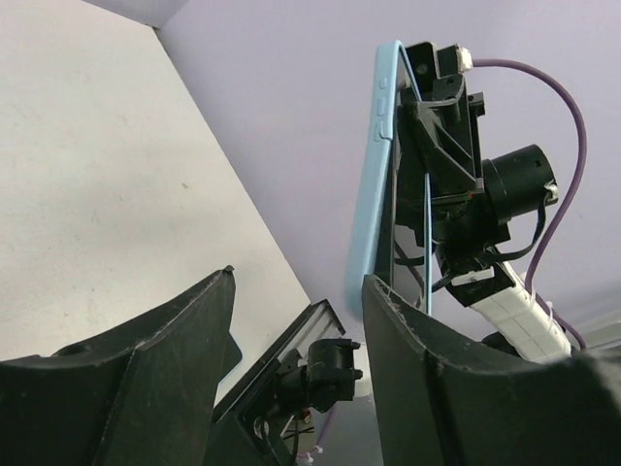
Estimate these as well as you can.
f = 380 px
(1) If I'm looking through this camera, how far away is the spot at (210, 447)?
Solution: 18.4 inches.
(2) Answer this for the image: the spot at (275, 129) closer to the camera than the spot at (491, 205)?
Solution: No.
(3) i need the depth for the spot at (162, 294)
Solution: 20.5 inches.
